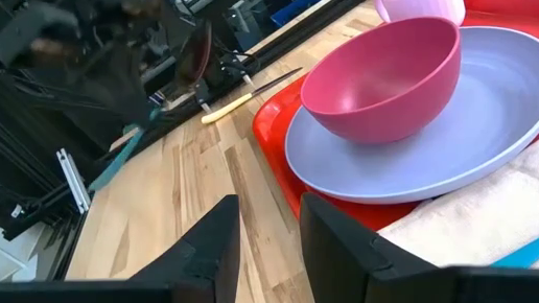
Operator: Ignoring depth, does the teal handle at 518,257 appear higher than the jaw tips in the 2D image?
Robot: no
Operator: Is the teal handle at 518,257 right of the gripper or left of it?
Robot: right
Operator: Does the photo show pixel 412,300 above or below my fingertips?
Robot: below
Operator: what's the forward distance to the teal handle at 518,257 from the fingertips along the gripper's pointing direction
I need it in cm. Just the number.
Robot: 8.0
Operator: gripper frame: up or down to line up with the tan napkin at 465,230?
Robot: down
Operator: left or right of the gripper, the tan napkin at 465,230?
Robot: right
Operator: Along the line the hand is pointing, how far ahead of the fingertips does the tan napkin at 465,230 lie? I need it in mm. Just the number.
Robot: 110
